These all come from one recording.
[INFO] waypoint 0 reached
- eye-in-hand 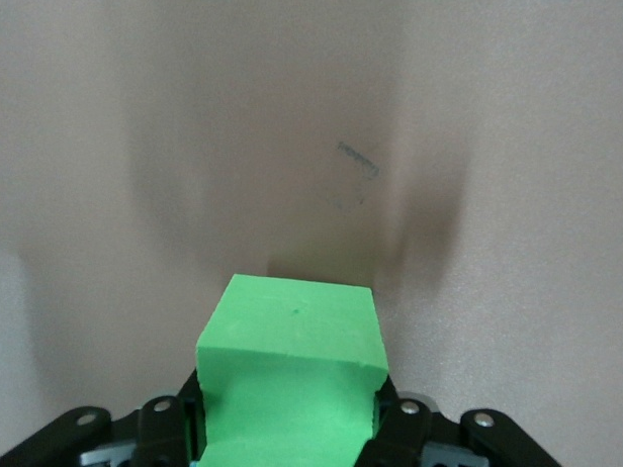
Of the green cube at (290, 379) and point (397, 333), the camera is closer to the green cube at (290, 379).
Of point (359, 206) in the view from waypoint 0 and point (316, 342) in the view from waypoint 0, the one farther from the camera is point (359, 206) in the view from waypoint 0.
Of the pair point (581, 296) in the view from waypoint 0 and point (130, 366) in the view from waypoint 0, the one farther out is point (130, 366) in the view from waypoint 0.
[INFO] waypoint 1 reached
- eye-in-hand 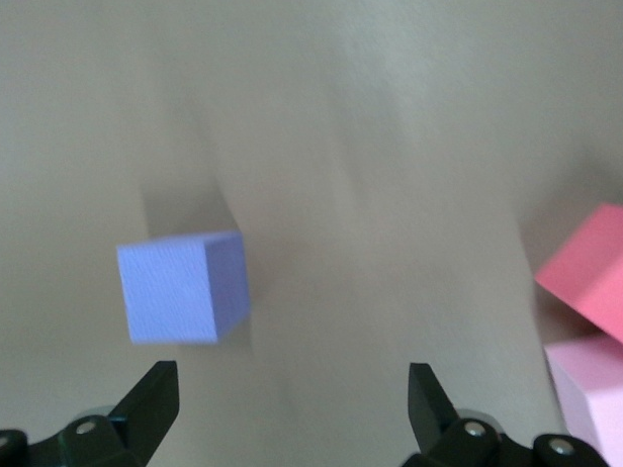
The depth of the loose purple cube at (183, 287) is 9.4in.
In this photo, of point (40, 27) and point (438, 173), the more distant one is point (40, 27).
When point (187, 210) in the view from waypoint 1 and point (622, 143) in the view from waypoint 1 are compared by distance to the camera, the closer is point (622, 143) in the view from waypoint 1.
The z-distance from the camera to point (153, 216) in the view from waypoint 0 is 7.4in.
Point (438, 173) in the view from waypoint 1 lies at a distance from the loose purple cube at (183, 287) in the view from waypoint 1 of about 7.0in.
